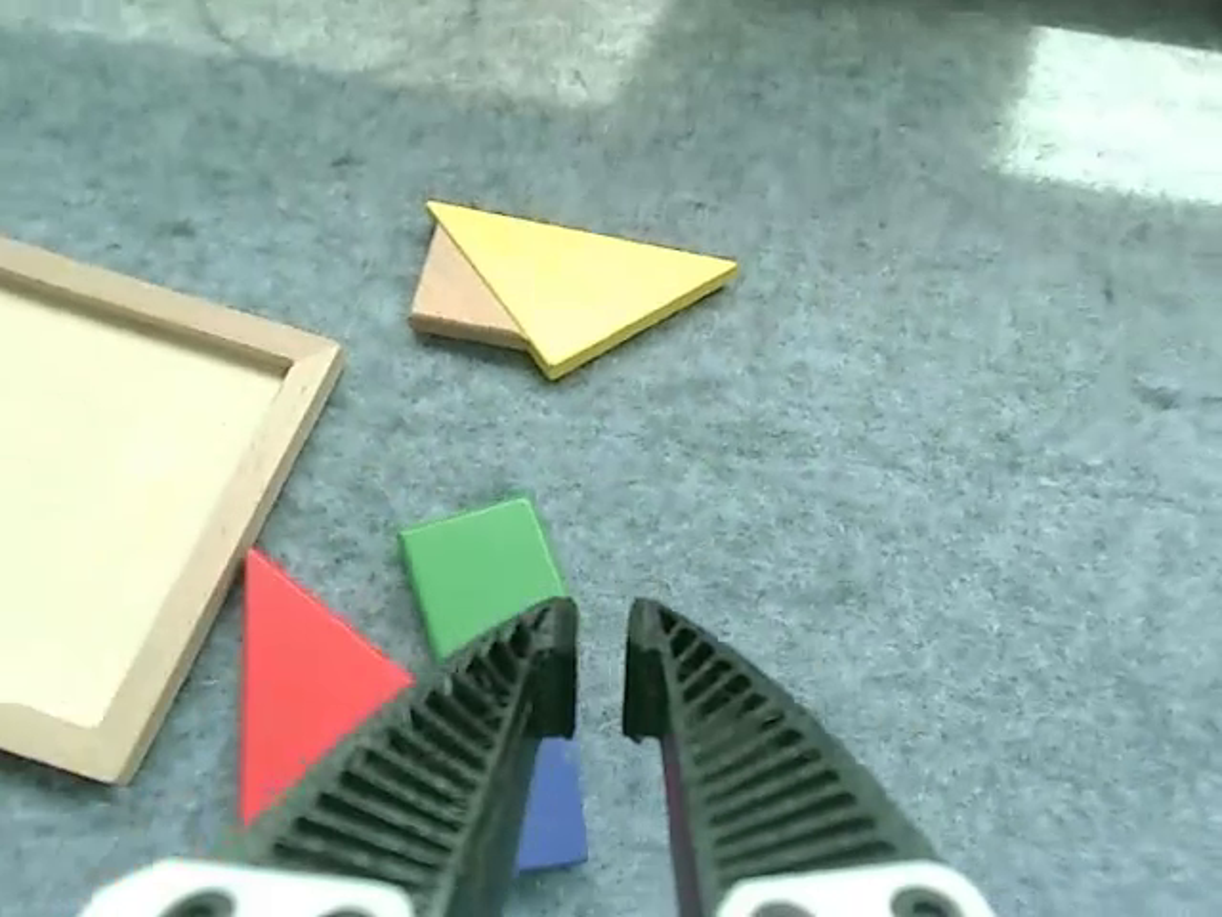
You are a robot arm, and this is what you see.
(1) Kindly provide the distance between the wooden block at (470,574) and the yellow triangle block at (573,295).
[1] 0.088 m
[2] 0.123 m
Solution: [1] 0.088 m
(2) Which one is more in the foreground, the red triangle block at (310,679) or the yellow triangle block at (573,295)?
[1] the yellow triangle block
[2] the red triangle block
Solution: [2] the red triangle block
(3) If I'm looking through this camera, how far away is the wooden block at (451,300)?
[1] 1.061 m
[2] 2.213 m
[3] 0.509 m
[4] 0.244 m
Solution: [4] 0.244 m
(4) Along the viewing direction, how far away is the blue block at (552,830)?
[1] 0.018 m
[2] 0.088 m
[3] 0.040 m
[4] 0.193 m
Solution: [4] 0.193 m
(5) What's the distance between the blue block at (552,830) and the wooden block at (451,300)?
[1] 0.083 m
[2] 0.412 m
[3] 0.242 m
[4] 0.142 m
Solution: [4] 0.142 m
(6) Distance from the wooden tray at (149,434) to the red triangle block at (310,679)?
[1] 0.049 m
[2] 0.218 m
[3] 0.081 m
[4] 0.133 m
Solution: [3] 0.081 m
